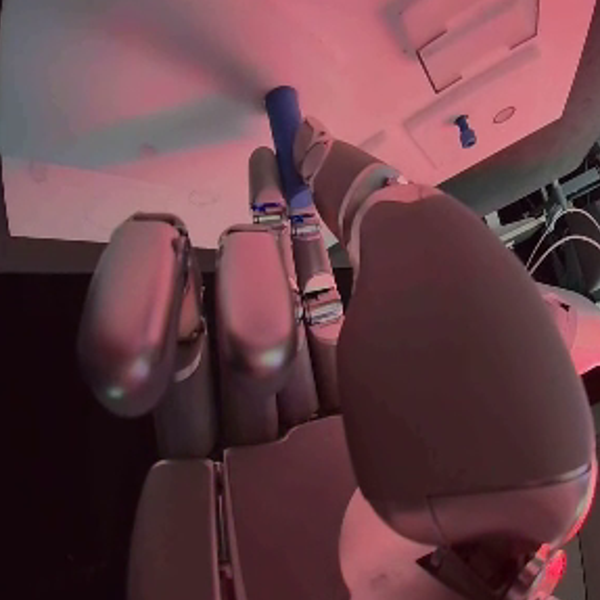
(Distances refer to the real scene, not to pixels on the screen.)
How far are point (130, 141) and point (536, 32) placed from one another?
0.740ft

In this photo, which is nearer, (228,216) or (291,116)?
(291,116)

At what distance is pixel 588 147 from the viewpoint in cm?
30.4

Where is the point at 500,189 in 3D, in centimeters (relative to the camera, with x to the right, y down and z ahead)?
(35.7, -15.4, 39.9)

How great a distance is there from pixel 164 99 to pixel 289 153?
0.07 m

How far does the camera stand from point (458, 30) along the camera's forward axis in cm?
9.0

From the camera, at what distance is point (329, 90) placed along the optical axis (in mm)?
140

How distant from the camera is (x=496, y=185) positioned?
0.37 m

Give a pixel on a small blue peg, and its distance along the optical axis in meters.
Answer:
(285, 136), 0.121 meters

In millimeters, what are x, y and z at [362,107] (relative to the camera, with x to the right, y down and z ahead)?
(37, -98, 157)

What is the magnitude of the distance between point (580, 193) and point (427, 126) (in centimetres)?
137.8

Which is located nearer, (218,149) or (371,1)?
(371,1)

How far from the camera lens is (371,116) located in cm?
16.7

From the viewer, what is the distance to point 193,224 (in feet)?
0.81

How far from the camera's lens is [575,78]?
0.455 feet

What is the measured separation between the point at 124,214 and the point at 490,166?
412mm

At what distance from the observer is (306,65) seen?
121mm
